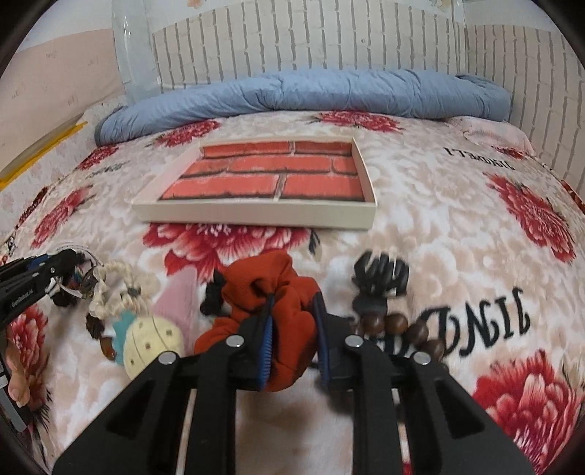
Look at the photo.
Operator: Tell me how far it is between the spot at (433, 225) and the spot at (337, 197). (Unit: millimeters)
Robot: 135mm.
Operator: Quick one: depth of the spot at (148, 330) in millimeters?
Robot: 127mm.
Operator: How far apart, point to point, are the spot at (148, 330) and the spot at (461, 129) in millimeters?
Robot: 967mm.
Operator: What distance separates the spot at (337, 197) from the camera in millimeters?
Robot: 299mm.
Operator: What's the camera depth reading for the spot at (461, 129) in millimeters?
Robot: 576mm.
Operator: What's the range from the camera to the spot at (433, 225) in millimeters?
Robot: 244mm.
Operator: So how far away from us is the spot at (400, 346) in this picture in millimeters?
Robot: 150mm.
